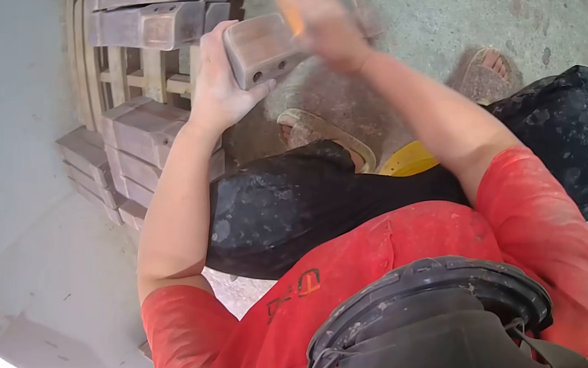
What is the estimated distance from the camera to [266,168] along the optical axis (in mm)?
390

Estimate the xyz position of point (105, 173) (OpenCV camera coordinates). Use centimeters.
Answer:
(-57.6, -2.2, 64.4)

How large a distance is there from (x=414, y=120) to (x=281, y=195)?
201 millimetres

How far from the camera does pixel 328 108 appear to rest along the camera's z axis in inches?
22.67

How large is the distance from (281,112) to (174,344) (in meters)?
0.546

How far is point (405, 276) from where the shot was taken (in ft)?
0.308

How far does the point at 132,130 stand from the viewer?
0.472 meters

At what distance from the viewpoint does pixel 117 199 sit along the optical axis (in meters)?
0.685

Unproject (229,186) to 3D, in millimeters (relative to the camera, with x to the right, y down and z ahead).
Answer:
(-86, 3, 338)

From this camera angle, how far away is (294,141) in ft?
1.926

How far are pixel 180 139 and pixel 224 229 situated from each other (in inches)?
4.86

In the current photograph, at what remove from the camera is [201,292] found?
25.7 cm

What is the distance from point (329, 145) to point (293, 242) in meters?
0.248

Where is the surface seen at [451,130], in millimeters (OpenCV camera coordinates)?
(185, -60, 259)

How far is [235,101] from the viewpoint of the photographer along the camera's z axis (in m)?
0.282

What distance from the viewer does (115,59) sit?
0.570m
